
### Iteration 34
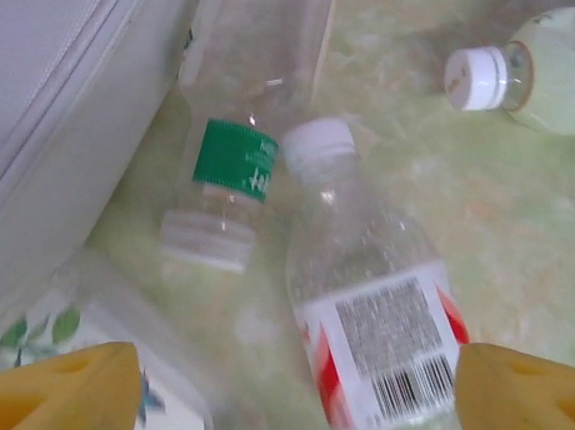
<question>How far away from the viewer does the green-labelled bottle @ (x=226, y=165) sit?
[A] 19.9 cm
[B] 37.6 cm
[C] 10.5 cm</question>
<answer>[A]</answer>

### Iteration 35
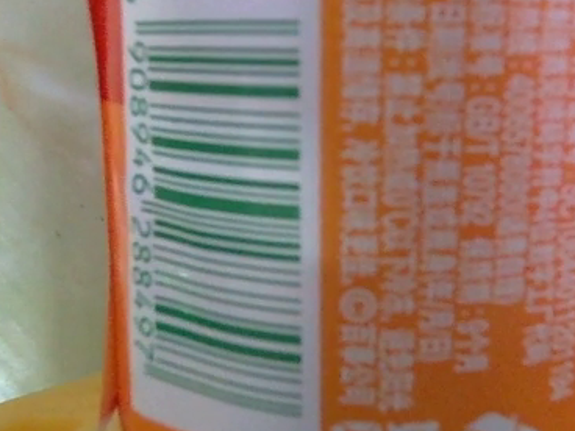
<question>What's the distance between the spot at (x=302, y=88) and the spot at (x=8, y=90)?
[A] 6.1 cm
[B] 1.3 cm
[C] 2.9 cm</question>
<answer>[A]</answer>
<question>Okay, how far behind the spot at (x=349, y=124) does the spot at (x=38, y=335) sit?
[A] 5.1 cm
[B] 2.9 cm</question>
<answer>[A]</answer>
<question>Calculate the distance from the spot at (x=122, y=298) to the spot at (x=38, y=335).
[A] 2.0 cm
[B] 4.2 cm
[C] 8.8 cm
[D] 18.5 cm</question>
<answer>[B]</answer>
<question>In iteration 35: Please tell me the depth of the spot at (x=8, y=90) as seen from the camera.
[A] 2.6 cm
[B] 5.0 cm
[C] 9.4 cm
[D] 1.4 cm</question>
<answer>[C]</answer>
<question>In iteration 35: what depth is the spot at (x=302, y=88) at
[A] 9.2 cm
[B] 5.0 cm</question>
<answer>[B]</answer>
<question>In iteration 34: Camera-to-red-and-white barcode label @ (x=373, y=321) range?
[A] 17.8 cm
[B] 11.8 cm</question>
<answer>[A]</answer>
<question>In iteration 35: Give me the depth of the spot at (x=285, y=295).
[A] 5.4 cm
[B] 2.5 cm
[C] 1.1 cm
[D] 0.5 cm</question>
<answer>[A]</answer>
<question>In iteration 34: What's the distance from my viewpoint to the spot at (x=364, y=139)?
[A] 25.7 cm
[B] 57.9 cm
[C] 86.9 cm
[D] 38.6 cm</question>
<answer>[A]</answer>
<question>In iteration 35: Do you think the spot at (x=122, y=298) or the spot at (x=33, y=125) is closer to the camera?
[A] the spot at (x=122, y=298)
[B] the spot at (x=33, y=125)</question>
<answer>[A]</answer>
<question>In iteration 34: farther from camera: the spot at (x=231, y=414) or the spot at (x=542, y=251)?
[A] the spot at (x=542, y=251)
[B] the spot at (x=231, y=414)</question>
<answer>[A]</answer>
